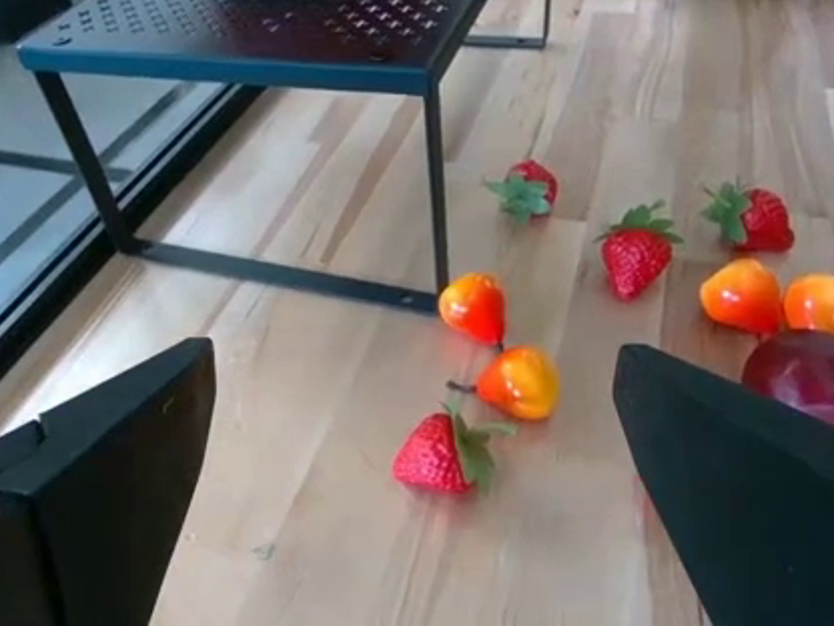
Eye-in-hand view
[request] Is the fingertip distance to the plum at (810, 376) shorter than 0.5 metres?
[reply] Yes
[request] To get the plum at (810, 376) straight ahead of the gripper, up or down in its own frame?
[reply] Down
